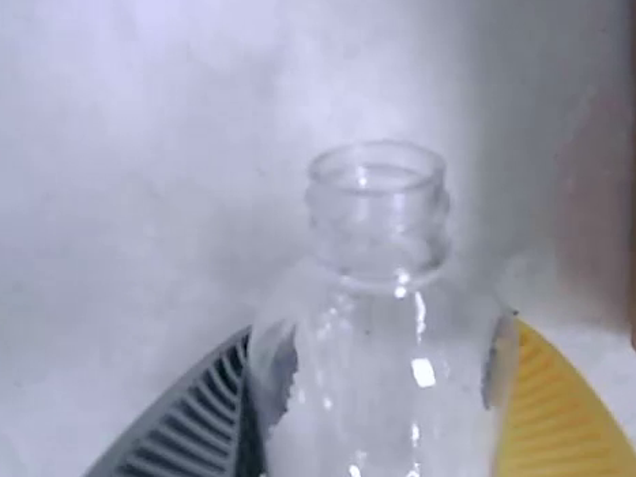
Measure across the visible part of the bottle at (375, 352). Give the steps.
True size ≈ 4.6 cm
Opposite edges: (249, 352), (515, 352)
Size in pixels = 515 − 249 = 266 px
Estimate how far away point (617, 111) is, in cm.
12.2
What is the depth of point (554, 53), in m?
0.119
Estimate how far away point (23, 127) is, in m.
0.122
